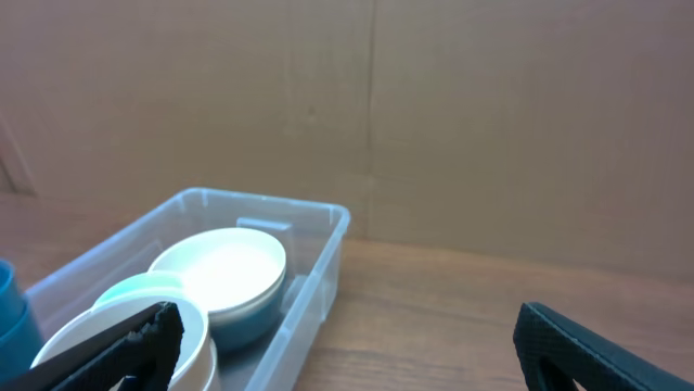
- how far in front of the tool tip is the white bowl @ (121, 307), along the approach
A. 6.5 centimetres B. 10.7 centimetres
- B
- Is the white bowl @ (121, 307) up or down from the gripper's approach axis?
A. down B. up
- A
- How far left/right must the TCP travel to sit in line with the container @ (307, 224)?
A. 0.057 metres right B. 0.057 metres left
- B
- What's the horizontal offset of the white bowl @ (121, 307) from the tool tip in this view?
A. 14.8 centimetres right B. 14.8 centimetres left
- B
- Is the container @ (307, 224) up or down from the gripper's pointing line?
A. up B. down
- B
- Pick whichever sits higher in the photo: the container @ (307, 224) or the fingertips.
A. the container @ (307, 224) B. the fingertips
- A
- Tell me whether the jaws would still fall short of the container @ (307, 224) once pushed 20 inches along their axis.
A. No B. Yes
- A
